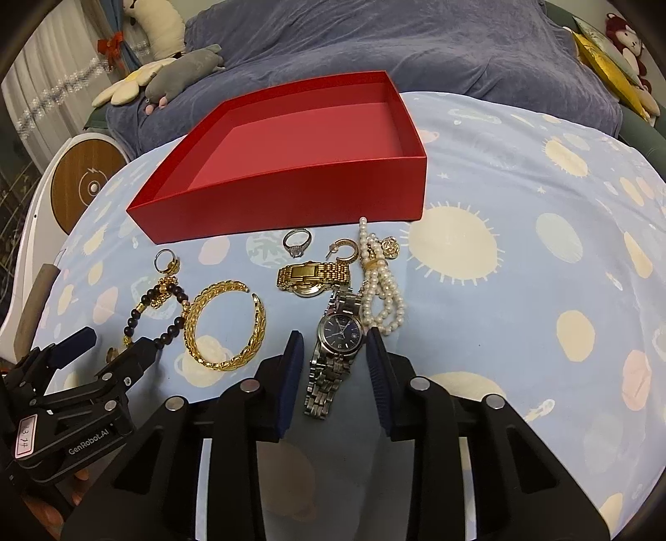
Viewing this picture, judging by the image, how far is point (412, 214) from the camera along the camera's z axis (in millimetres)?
161

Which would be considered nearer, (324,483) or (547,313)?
(324,483)

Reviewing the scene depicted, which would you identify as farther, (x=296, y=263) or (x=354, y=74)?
(x=354, y=74)

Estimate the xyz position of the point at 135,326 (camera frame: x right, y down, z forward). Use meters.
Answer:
(-0.160, 0.045, 0.158)

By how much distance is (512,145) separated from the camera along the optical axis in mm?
187

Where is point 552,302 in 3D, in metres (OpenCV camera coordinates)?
(0.133, 0.020, 0.113)

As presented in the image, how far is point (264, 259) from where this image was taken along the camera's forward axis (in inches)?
6.70

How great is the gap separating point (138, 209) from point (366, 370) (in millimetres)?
213

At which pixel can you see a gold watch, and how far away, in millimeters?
(312, 277), 146 millimeters

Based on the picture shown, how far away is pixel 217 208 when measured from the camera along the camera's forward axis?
0.168 metres

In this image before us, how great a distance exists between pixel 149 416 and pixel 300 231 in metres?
0.170

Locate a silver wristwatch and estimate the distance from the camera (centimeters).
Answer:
[339,333], 12.4 centimeters

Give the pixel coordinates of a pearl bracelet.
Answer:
(381, 287)

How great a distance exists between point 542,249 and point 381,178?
124mm

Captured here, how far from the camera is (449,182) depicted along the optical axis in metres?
0.182

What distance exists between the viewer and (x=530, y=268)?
129 millimetres

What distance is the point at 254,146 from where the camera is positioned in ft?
0.901

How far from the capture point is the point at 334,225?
6.94 inches

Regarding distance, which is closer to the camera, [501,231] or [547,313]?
[547,313]

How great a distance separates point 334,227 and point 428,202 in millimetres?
71
